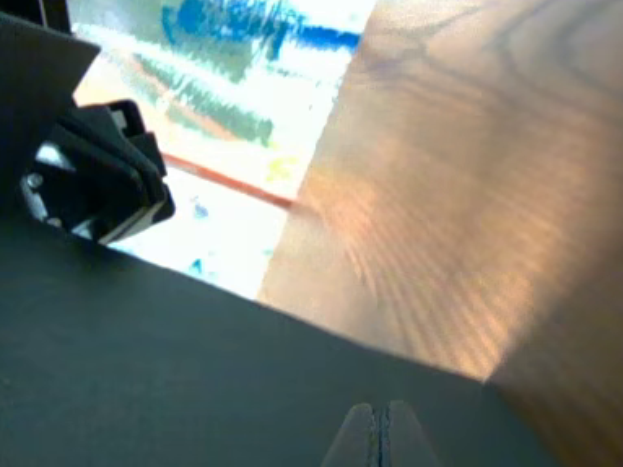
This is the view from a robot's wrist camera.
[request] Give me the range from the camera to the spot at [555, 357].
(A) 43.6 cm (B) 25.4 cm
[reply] B
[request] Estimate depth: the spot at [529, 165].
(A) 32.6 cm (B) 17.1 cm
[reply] A
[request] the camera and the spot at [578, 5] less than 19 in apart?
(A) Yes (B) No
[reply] A
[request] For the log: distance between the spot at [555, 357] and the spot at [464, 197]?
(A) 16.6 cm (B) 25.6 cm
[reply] A
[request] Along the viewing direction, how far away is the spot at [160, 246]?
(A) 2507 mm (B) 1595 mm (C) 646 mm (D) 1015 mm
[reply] D
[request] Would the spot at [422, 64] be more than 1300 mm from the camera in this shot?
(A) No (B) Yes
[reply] A
